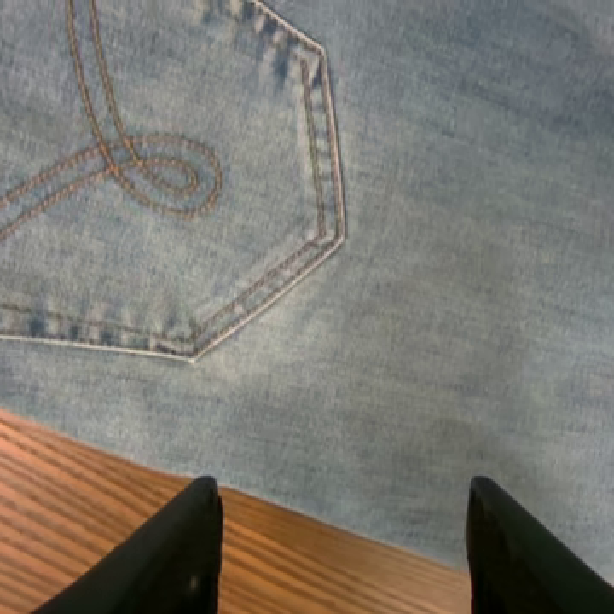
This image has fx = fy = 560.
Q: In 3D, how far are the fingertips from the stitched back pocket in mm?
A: About 144 mm
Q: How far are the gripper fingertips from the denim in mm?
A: About 123 mm
